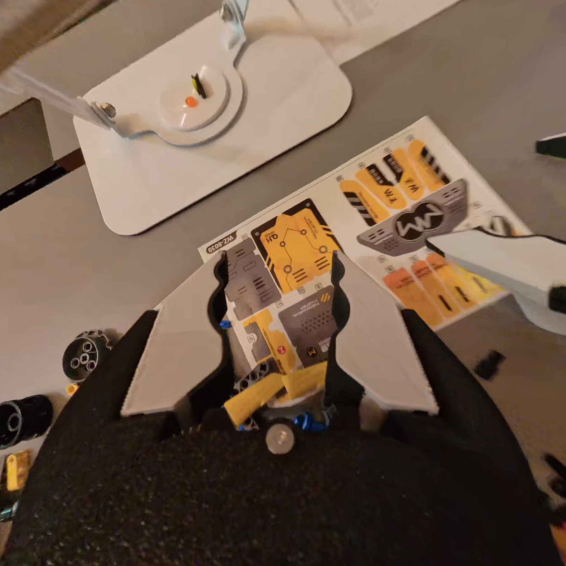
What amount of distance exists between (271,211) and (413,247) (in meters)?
0.10

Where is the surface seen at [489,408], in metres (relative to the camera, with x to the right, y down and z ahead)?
(0.050, 0.030, 0.063)

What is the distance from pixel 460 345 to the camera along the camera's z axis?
0.489 feet

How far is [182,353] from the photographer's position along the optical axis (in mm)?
75

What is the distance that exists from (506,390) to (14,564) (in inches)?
7.65

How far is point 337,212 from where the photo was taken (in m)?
0.18

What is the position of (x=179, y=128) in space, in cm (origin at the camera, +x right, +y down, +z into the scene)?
(-8.5, -12.7, 20.1)

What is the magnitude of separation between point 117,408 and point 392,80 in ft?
0.84

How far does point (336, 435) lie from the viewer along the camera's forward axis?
0.05 meters

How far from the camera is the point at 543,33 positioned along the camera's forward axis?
174mm

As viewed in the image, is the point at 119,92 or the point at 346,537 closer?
the point at 346,537

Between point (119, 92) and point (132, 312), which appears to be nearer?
point (132, 312)

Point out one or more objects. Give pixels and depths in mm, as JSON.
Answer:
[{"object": "grey table", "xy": [47, 270], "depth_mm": 213}, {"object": "black wheel hub", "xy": [84, 355], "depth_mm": 180}, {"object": "small orange bead", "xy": [190, 101], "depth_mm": 199}, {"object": "black cylinder", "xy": [17, 417], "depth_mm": 179}, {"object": "yellow beam", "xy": [257, 397], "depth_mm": 153}, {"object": "sticker sheet", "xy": [403, 186], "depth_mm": 172}]

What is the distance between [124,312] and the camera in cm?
19.3

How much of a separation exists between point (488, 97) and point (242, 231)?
0.641 ft

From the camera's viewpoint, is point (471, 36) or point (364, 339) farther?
point (471, 36)

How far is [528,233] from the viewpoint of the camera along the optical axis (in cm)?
15.3

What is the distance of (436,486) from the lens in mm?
46
